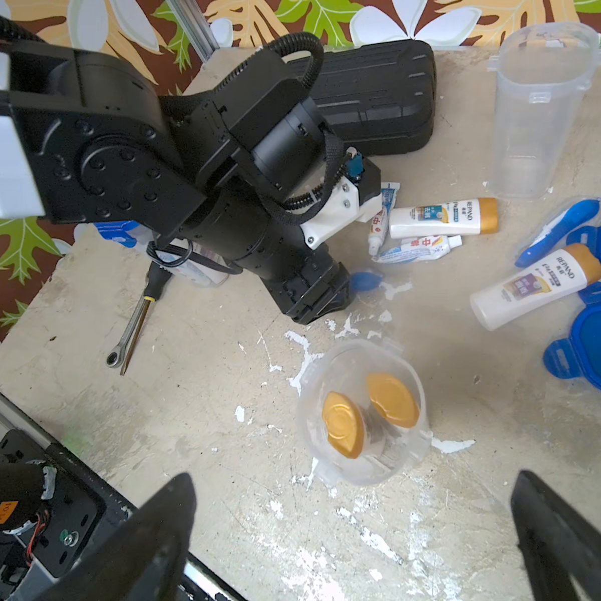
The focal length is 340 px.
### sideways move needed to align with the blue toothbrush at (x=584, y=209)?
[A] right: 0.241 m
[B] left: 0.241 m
A

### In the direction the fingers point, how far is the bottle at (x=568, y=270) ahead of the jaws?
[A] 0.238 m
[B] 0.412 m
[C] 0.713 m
A

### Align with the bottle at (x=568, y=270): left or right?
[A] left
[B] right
B

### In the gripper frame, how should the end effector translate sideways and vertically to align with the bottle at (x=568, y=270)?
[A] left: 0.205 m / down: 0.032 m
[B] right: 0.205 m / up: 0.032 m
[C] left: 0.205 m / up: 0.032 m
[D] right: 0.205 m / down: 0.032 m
D

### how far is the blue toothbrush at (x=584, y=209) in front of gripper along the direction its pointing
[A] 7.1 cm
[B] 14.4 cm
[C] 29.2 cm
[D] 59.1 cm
C

